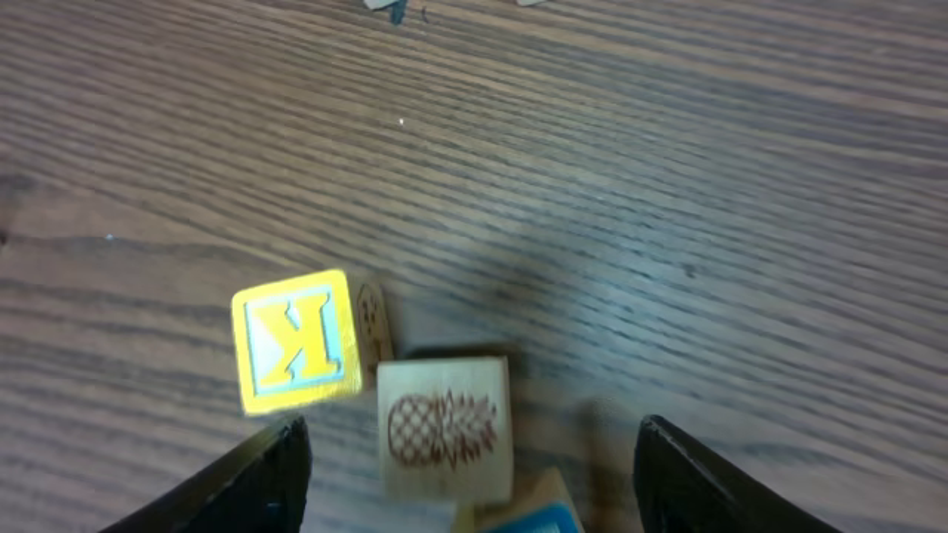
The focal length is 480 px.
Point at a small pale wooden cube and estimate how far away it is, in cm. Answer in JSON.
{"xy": [446, 436], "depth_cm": 10.6}
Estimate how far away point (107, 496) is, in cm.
14.3
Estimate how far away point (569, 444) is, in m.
0.131
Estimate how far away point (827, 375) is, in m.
0.126
